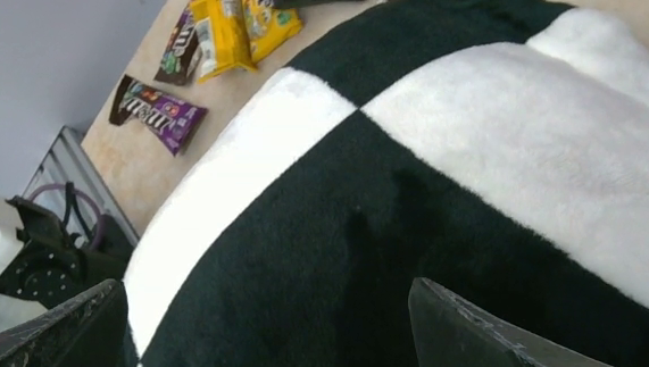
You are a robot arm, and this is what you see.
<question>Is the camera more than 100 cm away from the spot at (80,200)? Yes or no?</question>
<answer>No</answer>
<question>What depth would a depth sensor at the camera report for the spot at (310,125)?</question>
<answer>23.4 cm</answer>
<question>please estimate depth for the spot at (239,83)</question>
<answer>51.5 cm</answer>
